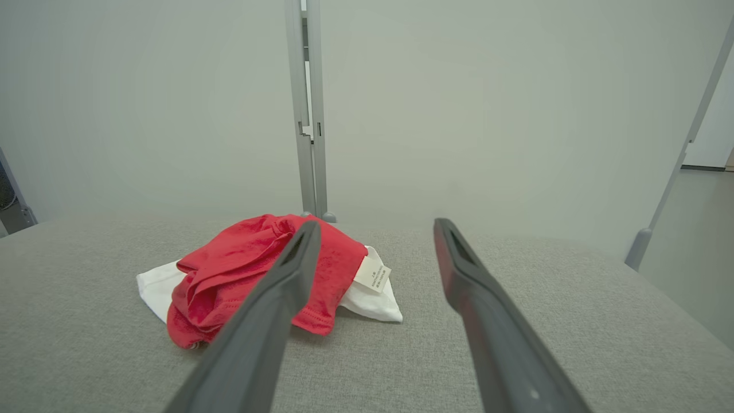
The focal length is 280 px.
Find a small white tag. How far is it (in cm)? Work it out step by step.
Location: (373, 273)
Opposite edges: (359, 266), (386, 280)
Apparent span = sqrt((386 - 359)^2 + (280 - 266)^2) = 30 px
Physical span ≈ 3.1 cm
Distance from the camera = focal length * physical span / apparent span = 280 * 3.1 / 30 = 28.9 cm
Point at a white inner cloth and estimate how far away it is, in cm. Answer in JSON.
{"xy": [373, 304], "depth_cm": 27.9}
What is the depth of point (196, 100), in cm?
75.3
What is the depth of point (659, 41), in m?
0.614
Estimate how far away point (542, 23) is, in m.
0.624
